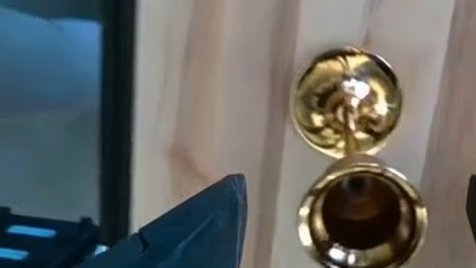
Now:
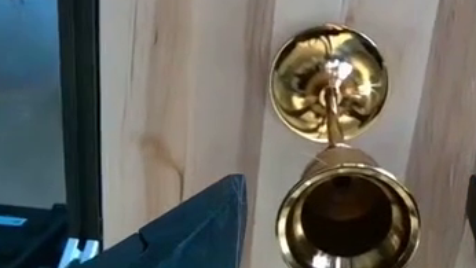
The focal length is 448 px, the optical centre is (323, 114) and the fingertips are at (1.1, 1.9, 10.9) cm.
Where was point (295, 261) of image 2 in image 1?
[314, 249]
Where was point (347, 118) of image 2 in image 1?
[362, 135]
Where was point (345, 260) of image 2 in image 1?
[359, 252]
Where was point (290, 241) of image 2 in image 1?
[312, 228]
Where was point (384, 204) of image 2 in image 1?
[394, 202]
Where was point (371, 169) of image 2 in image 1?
[382, 168]
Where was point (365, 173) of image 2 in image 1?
[376, 172]
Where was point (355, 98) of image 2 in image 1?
[371, 116]
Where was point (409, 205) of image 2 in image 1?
[414, 197]
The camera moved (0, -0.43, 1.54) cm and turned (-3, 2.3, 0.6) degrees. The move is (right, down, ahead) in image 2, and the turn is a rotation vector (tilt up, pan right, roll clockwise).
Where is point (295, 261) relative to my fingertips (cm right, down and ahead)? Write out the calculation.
In image 1: (314, 249)
Lens distortion: small
Without the rotation = (314, 249) rotated by (3, -2.3, -0.6) degrees = (298, 224)
Disparity in y = 224 − 261 = -37 px
Pixels from centre = 224 − 114 = 110 px
Depth = (focal length × move down − pixels from centre × move ahead) ÷ disparity = (448 × (-0.43) − 110 × 1.54) ÷ (-37) = (-192.64 − 169.4) ÷ (-37) = -362.04 ÷ (-37) = 9.8 cm
Right of the camera = (x − centre x) × depth ÷ focal length = (295 − 323) × 9.8 ÷ 448 = -0.6 cm
Down from the camera = (y − centre y) × depth ÷ focal length = (261 − 114) × 9.8 ÷ 448 = 3.2 cm
From the fingertips = (right, down, depth) − fingertips = (-0.6, 3.2, 9.8) − (1.1, 1.9, 10.9) = (-1.7, 1.3, -1.1) cm
Between the fingers? yes
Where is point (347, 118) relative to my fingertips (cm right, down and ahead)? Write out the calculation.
In image 1: (362, 135)
Lens distortion: small
Without the rotation = (362, 135) rotated by (3, -2.3, -0.6) degrees = (344, 111)
Disparity in y = 111 − 118 = -7 px, too small to triangulate
Depth by eye ≈ 25.3 cm
Right of the camera = (x − centre x) × depth ÷ focal length = (347 − 323) × 25.3 ÷ 448 = 1.4 cm
Down from the camera = (y − centre y) × depth ÷ focal length = (118 − 114) × 25.3 ÷ 448 = 0.2 cm
From the fingertips = (right, down, depth) − fingertips = (1.4, 0.2, 25.3) − (1.1, 1.9, 10.9) = (0.3, -1.7, 14.4) cm
Between the fingers? no
